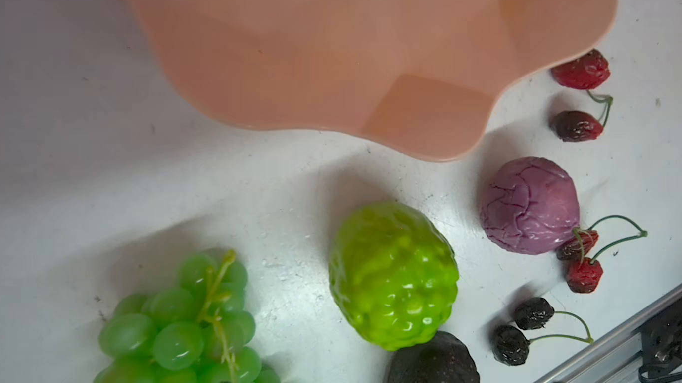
Side to side, the width of the bumpy lime-green ball is about 2.4in.
The photo places the bumpy lime-green ball at a depth of 6.1in.
The estimated depth of the fruit bowl from the camera is 6.8in.
